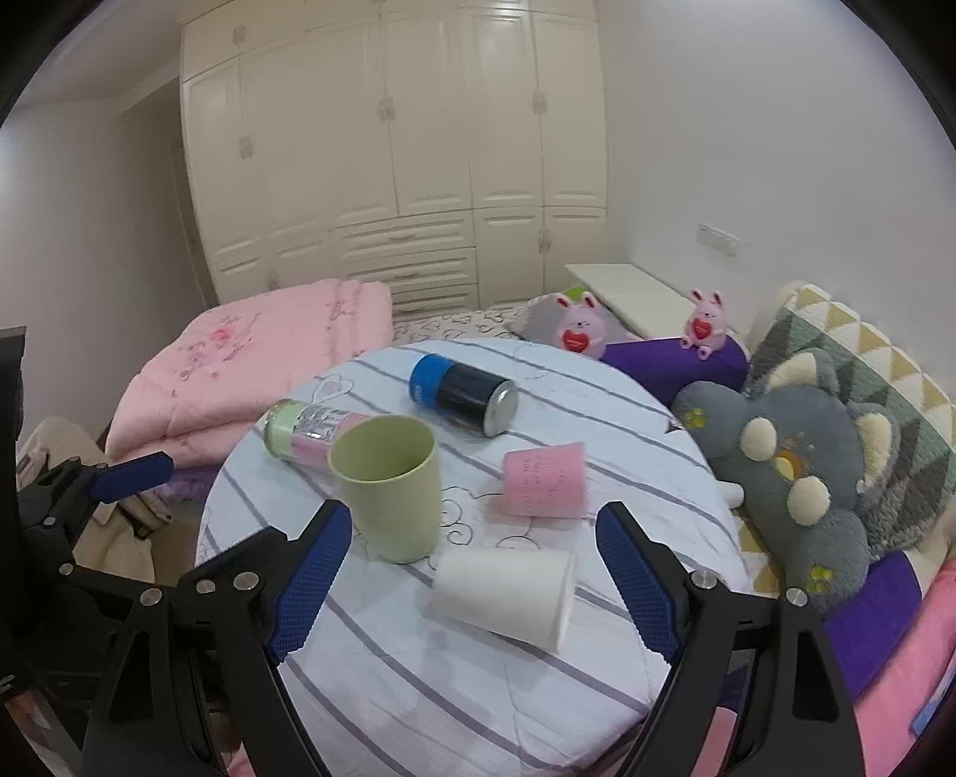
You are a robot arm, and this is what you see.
Which statement about distance from the camera is false: the white paper cup @ <519, 595> is nearer or the green cup @ <383, 462> is nearer?

The green cup is nearer

Going sideways from the right border of the picture to the green cup @ <383, 462>, would the path cross the pink cup @ <545, 481>'s horizontal position?

Yes

In a camera frame with z pointing forward, is the z-offset from the green cup @ <383, 462> to the white paper cup @ <519, 595> negative or positive?

Negative

Seen from the camera, is the motion right or left when the hand shifts sideways from where the green cup @ <383, 462> is to where the pink cup @ <545, 481> is?

Right

Sorting the white paper cup @ <519, 595> and the green cup @ <383, 462> by pixel row counted from the top, largest first, which ends up first in the list: the green cup @ <383, 462> or the white paper cup @ <519, 595>?

The white paper cup

